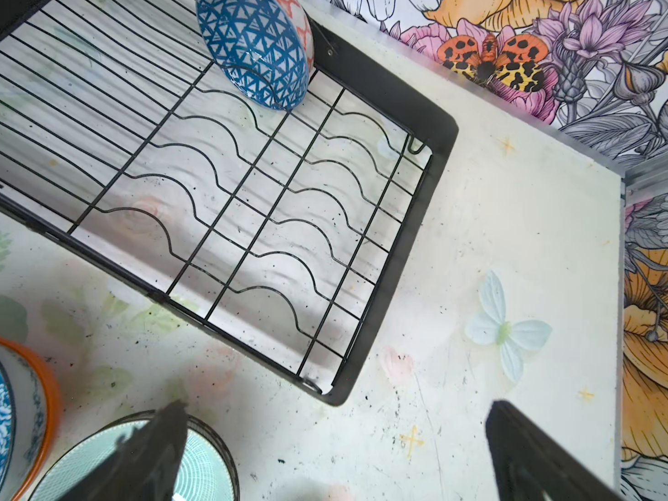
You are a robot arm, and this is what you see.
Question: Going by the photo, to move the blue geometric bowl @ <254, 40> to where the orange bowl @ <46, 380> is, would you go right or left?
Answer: left

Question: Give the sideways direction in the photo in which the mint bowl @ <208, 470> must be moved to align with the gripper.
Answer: right

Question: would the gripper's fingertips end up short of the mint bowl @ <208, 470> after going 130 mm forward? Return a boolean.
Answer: false

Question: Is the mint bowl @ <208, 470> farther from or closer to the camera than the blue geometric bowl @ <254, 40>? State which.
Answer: closer

